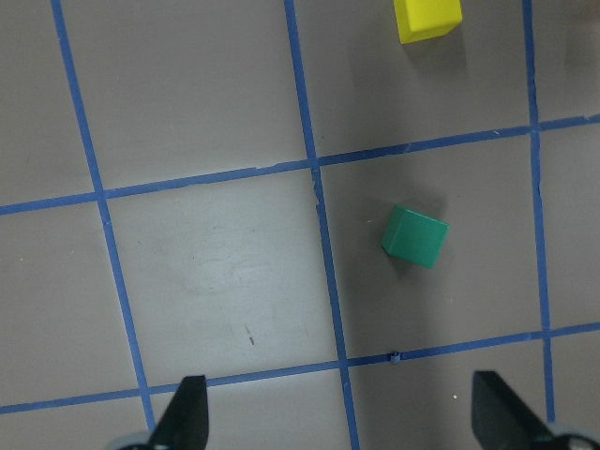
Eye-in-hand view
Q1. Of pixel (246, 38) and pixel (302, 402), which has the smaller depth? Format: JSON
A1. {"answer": "pixel (246, 38)"}

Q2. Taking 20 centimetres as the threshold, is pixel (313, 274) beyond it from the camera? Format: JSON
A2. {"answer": true}

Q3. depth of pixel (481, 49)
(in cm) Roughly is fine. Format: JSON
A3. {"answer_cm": 45}

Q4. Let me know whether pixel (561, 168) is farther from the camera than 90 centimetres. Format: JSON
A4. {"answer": false}

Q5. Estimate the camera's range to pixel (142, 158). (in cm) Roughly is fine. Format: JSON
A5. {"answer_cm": 48}

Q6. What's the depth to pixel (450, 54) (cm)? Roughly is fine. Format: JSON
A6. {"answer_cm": 46}

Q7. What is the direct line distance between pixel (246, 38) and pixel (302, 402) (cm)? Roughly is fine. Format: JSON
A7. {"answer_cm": 42}

